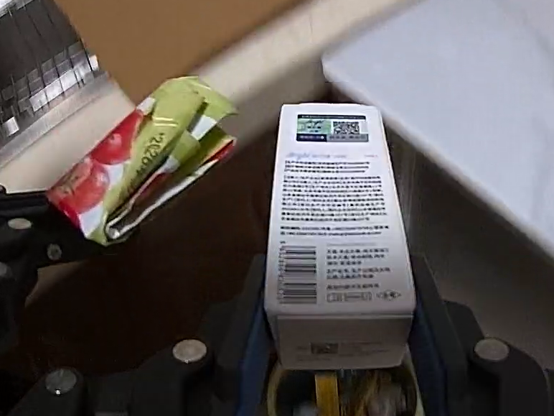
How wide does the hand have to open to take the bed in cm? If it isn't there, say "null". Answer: null
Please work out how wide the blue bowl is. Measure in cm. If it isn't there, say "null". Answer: null
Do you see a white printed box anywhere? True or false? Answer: True.
